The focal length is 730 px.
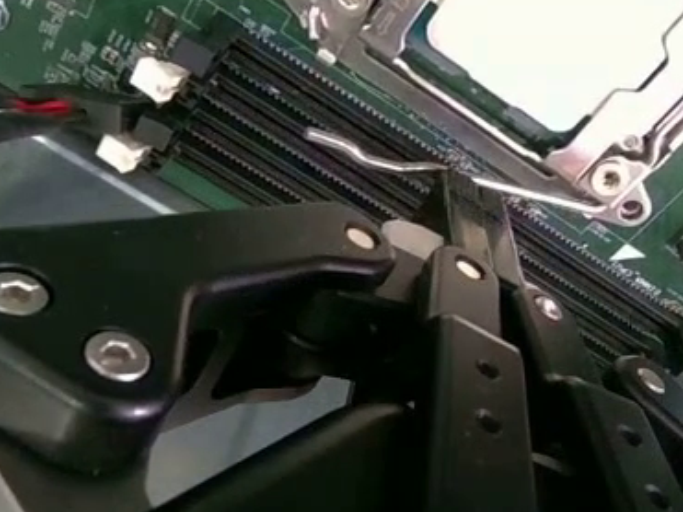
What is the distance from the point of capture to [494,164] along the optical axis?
168mm

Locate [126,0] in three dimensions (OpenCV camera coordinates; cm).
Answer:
(-4.6, -5.5, 16.2)

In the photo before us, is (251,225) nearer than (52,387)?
No

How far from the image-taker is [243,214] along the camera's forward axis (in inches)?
4.22

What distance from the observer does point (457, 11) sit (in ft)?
0.470

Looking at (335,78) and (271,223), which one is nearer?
(271,223)

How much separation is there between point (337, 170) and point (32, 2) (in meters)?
0.077

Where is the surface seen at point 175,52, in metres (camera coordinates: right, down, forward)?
(-0.032, -0.040, 0.146)

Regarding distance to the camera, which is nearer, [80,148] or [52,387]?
[52,387]

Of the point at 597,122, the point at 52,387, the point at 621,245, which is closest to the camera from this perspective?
the point at 52,387

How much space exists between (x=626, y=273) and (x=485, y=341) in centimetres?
9.8

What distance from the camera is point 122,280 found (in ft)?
0.278

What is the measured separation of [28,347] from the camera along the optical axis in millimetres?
71

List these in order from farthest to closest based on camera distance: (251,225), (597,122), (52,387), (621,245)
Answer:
(621,245), (597,122), (251,225), (52,387)

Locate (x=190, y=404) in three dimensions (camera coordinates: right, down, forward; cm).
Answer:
(-2.0, 2.0, 10.0)

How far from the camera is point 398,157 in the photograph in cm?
17.0

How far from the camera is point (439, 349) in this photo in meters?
0.093

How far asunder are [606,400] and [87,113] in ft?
0.385

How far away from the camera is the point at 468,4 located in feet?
0.466

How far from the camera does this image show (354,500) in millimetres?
74

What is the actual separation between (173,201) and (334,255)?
8.8 cm

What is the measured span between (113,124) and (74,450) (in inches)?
3.88
